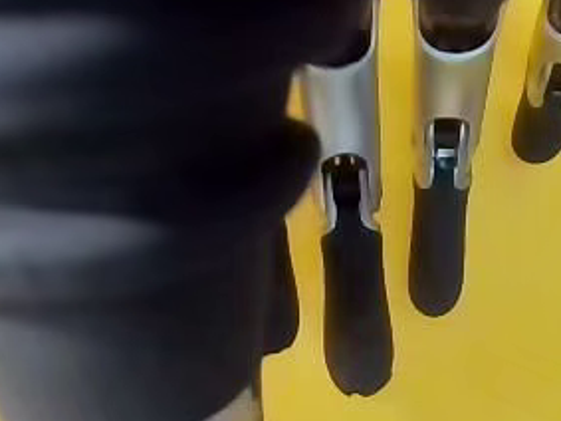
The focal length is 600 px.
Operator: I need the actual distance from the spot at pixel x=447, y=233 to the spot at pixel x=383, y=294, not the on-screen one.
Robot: 0.8 inches
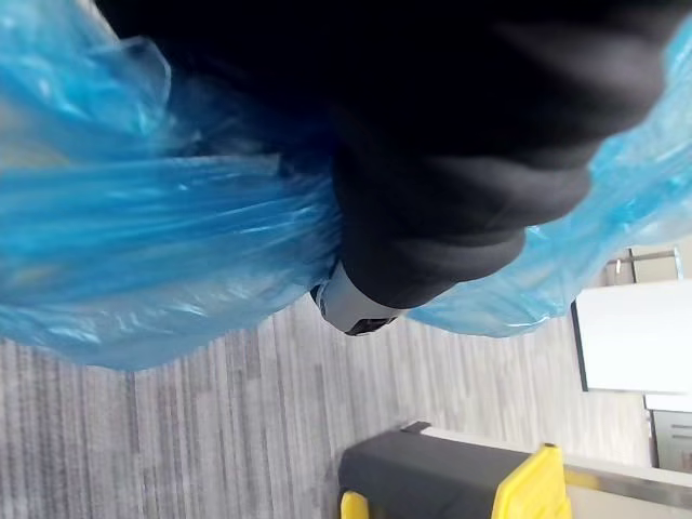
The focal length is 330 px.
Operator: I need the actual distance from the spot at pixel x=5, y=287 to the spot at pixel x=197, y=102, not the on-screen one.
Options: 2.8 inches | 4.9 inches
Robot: 2.8 inches
